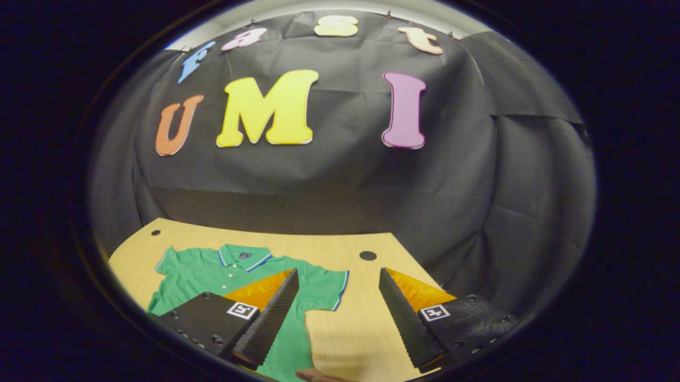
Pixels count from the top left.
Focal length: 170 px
### How far would I have to move to get from the tabletop at x=340, y=246 to the spot at pixel x=449, y=235 in a straight line?
455 millimeters.

### From the camera, how far is the spot at pixel x=376, y=176?
550 millimeters.

### What depth would a depth sensor at the camera report for the tabletop at x=340, y=246?
537 millimeters.

### Where along the depth axis is the spot at pixel x=211, y=177, counting from the camera?
474 millimeters.

### Work out how far the spot at pixel x=211, y=177 is from the spot at pixel x=358, y=101.
581 millimeters.

### What distance separates the spot at pixel x=358, y=101 from the camera?
466 millimeters.

### Could you estimate how far the spot at pixel x=208, y=188 is from the camera?
481 millimeters.

